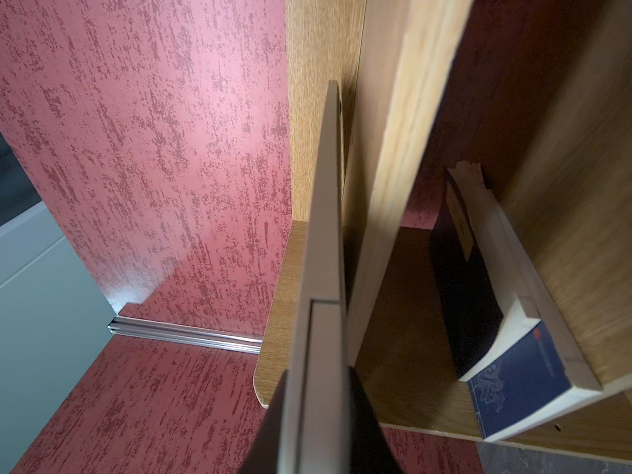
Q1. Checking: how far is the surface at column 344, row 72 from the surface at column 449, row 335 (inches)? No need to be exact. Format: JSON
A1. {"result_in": 12}

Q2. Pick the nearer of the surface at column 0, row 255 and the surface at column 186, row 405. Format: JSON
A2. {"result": "surface at column 186, row 405"}

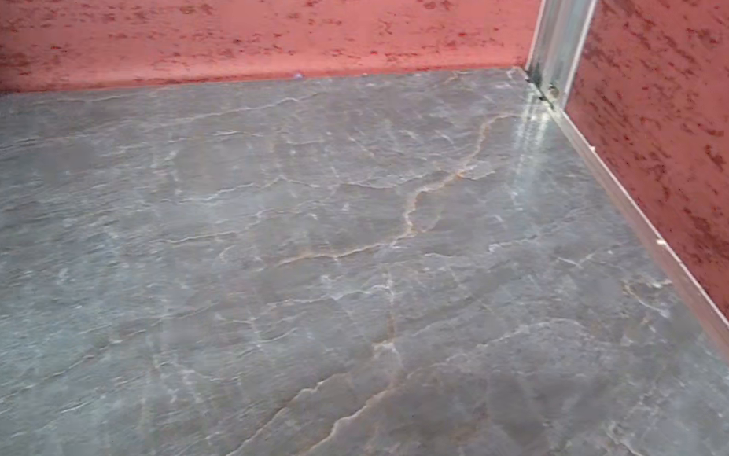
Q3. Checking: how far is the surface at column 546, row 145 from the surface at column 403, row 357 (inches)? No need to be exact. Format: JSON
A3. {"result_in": 8}

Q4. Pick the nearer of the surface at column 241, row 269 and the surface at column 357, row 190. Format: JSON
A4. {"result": "surface at column 241, row 269"}

